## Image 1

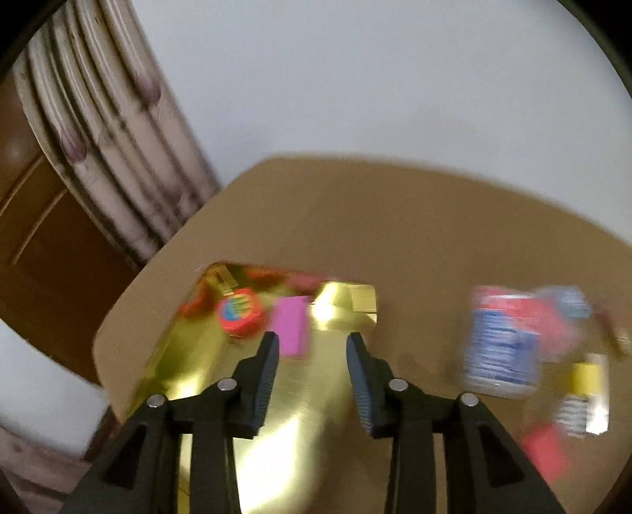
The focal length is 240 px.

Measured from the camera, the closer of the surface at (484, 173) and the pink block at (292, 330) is the pink block at (292, 330).
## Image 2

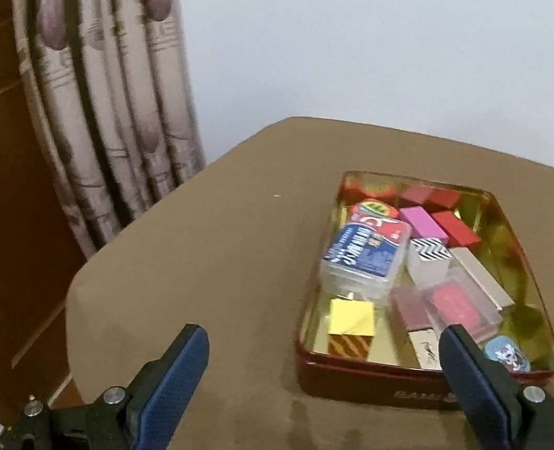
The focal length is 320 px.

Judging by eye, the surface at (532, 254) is 290 millimeters from the camera.
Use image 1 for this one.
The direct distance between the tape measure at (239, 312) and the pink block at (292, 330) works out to 60 millimeters.
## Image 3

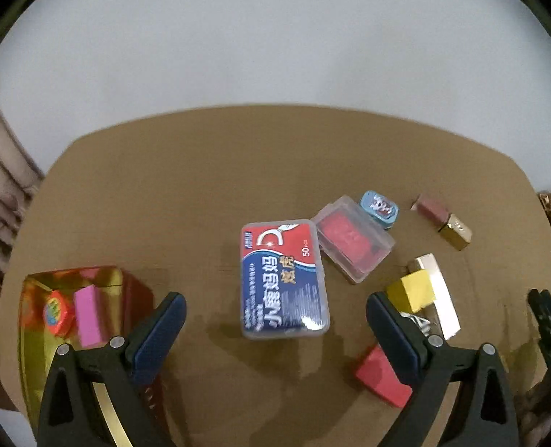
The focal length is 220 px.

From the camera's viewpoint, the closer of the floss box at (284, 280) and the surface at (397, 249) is the floss box at (284, 280).
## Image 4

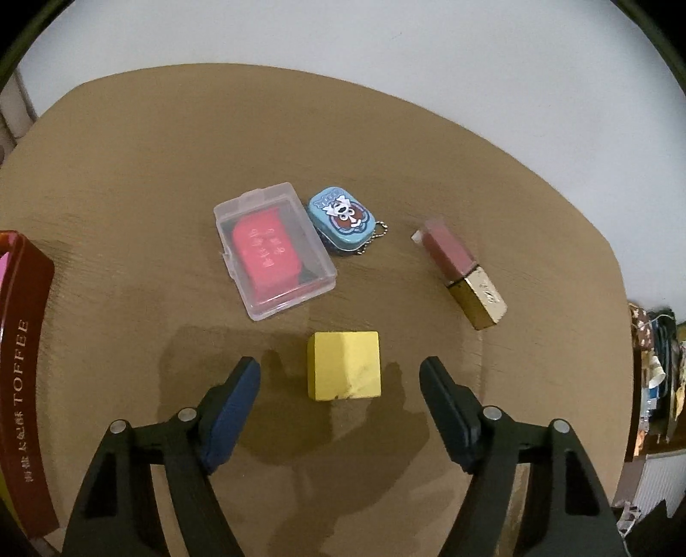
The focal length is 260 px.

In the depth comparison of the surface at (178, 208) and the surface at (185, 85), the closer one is the surface at (178, 208).
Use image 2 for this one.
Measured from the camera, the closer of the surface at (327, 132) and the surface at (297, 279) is the surface at (297, 279).
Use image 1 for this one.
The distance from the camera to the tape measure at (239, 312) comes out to 245 millimeters.
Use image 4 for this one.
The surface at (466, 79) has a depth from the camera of 192 millimeters.
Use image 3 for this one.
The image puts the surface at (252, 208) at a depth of 227 millimeters.
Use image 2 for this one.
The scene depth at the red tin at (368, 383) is 173 millimeters.
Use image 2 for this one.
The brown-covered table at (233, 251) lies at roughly 345 millimeters from the camera.
